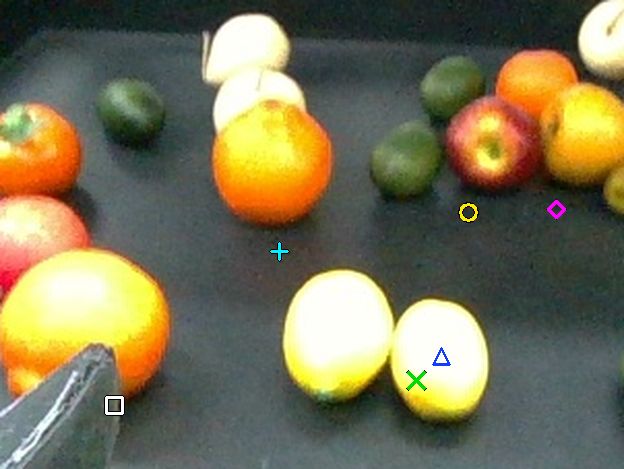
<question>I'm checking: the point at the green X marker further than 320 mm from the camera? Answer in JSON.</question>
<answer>{"value": true}</answer>
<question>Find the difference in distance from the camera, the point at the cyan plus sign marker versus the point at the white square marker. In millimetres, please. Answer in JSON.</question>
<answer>{"value_mm": 554}</answer>
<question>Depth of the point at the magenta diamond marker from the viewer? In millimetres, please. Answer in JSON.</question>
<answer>{"value_mm": 677}</answer>
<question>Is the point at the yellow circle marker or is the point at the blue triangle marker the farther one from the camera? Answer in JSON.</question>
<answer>{"value": "point at the yellow circle marker"}</answer>
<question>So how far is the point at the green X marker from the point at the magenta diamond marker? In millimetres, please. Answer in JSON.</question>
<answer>{"value_mm": 268}</answer>
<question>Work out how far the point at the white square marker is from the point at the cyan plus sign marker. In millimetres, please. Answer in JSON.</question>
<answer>{"value_mm": 554}</answer>
